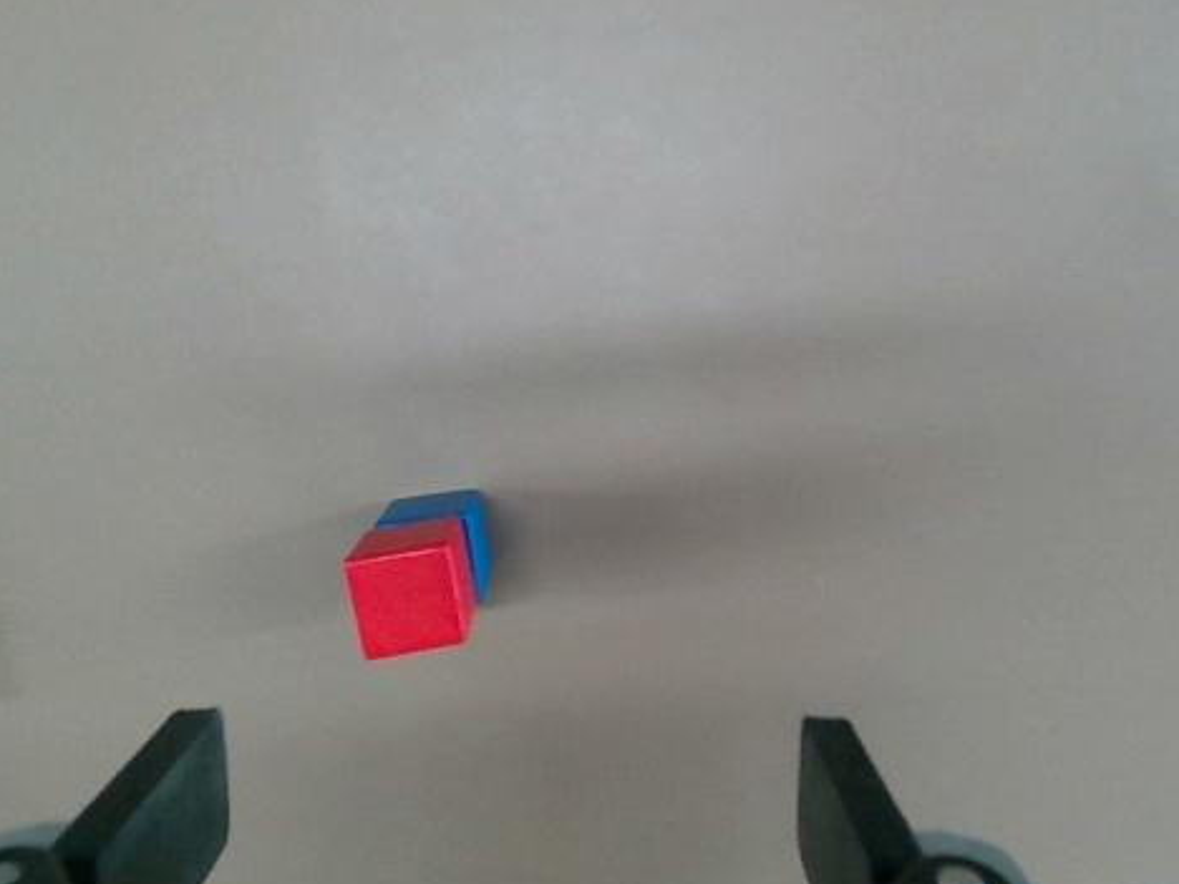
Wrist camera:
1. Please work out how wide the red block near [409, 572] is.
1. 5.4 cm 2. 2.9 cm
1.
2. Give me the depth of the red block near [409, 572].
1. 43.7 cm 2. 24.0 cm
1.
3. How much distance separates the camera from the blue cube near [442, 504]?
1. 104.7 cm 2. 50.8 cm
2.
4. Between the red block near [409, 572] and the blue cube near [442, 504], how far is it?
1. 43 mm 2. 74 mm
2.
